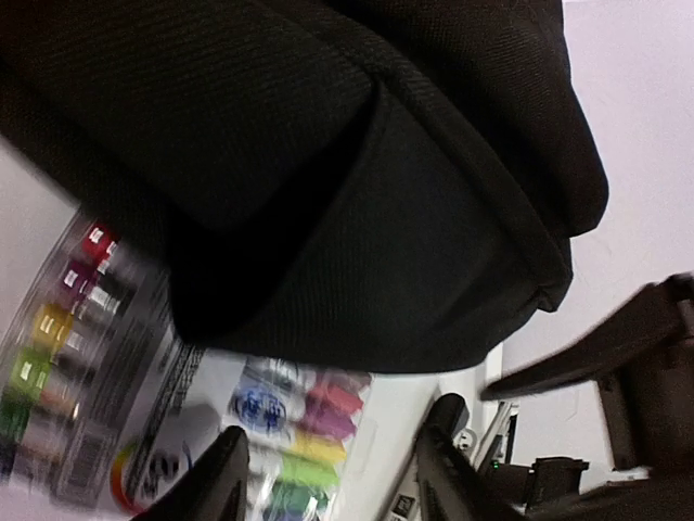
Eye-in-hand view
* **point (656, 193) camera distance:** 44.2 cm
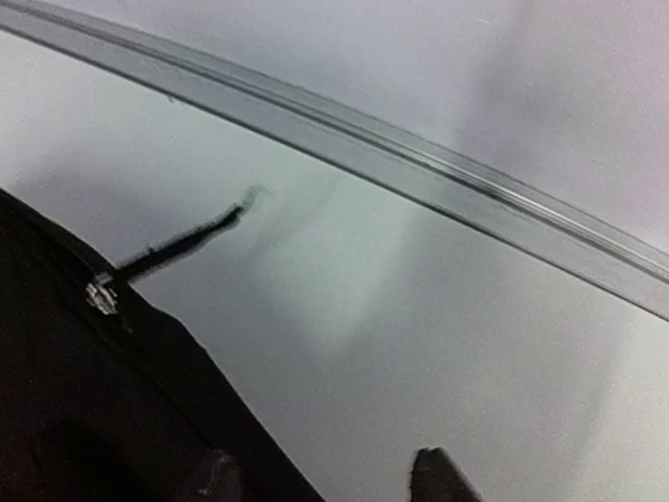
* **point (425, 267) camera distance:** 25.2 cm
